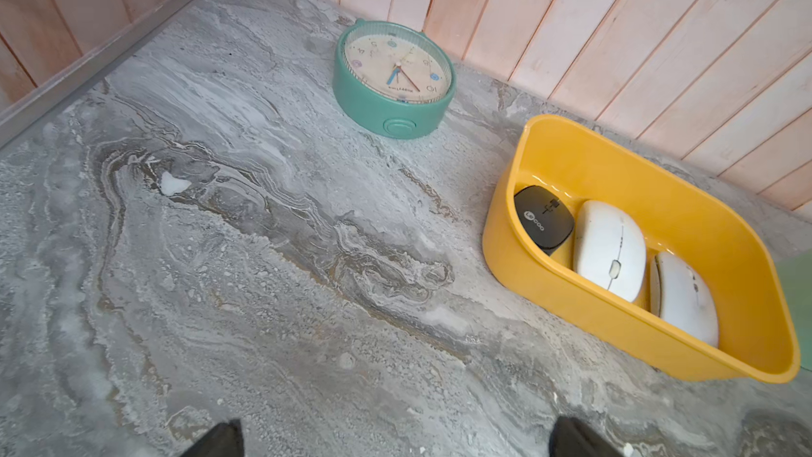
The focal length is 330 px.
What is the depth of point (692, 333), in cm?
26.5
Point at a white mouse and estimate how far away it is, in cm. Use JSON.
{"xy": [608, 235], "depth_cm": 28.2}
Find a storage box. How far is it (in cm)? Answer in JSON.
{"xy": [566, 160], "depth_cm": 31.7}
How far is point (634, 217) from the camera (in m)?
0.33
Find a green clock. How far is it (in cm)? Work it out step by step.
Position in the image: (393, 72)
Edges: (335, 57), (448, 103)
Size in the image = sqrt((448 - 335)**2 + (103 - 57)**2) = 122 px
Real size ~ 11.3 cm
Distance from the camera = focal length * real size / size in the image = 330 * 11.3 / 122 = 30.6 cm
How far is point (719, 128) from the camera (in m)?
0.44
